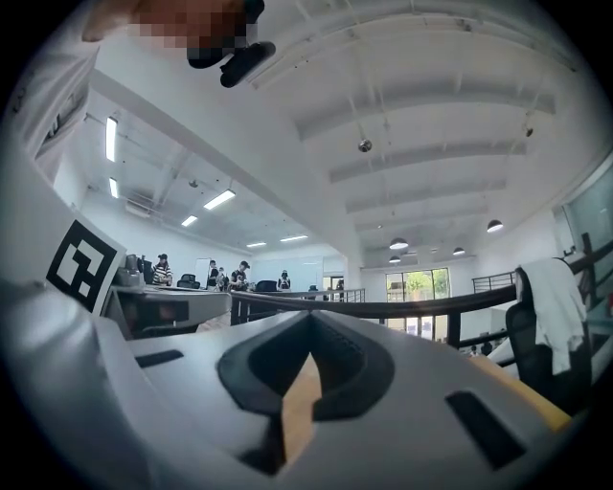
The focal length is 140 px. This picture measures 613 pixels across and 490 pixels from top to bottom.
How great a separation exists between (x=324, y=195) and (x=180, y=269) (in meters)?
5.517

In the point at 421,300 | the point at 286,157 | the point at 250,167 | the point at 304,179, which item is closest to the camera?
the point at 421,300

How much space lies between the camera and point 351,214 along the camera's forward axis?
4761mm

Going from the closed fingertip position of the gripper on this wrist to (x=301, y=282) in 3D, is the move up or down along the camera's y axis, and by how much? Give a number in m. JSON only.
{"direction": "down", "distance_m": 1.549}

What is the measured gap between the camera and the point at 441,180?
2.962 metres

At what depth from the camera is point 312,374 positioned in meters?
0.430

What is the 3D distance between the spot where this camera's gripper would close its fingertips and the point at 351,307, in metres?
0.699

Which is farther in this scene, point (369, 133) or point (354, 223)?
point (354, 223)

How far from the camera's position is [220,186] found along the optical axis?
349.0 centimetres

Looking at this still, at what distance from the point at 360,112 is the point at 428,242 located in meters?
5.699

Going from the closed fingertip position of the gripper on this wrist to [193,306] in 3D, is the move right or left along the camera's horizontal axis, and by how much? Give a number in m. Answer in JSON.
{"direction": "left", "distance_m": 0.099}

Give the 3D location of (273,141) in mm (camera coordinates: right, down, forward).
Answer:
(-514, -1362, 1702)

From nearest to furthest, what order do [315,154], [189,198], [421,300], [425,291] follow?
[421,300] < [315,154] < [189,198] < [425,291]

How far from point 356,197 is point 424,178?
6.502ft

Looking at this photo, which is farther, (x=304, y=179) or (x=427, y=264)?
(x=427, y=264)

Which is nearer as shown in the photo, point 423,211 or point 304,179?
point 304,179

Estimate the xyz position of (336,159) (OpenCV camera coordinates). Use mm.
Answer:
(566, -1821, 2936)

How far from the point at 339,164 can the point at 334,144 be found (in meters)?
0.555

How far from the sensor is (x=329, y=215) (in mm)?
3286

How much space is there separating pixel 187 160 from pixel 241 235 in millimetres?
4098

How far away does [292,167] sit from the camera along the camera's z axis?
2086mm

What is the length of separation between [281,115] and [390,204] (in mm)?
3651

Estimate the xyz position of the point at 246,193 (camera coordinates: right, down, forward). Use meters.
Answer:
(-1.878, -1.377, 3.883)

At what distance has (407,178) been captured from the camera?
10.373 feet

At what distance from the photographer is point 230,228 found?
5.892m

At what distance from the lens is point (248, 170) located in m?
1.352

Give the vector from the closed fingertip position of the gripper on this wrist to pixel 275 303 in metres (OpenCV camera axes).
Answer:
(-0.237, 0.376, 0.816)
